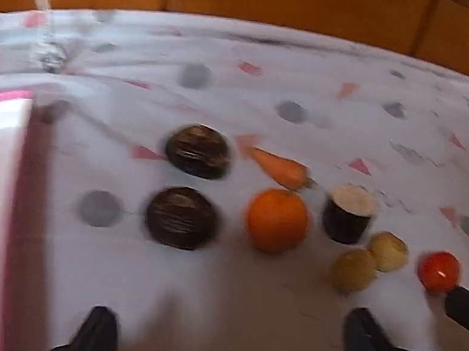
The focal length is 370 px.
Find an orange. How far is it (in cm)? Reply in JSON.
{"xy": [278, 222], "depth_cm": 20.7}
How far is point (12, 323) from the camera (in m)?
0.154
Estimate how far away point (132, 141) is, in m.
0.270
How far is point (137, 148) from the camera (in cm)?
26.6
